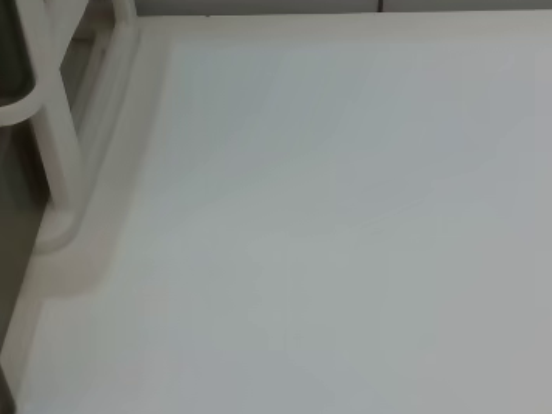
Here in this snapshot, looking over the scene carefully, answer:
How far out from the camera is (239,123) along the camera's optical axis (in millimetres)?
619

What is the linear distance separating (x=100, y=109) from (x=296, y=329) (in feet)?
0.691

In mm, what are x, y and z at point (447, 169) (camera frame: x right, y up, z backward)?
(106, 23, -589)

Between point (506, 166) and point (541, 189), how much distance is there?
2.7 centimetres

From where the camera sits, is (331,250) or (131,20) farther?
(131,20)

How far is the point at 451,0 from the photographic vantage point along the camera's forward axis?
73.8cm

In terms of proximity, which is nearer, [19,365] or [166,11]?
[19,365]

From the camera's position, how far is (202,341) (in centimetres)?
49.6

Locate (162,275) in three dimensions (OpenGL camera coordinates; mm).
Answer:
(-64, -38, -528)

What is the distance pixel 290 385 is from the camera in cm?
47.7

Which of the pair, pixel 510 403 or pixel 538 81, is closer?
pixel 510 403

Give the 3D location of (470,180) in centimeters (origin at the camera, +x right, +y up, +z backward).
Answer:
(11.8, 1.6, -58.2)

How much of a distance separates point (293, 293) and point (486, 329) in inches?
4.07

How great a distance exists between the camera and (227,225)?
555 millimetres

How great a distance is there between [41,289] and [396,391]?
201mm

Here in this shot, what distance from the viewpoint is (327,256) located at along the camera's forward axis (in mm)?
538

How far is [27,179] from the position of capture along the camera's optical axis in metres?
0.503

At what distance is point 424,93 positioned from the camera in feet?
2.102

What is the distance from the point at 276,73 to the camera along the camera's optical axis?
656 millimetres

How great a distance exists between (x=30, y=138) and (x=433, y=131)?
0.849 ft

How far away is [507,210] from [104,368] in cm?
25.3
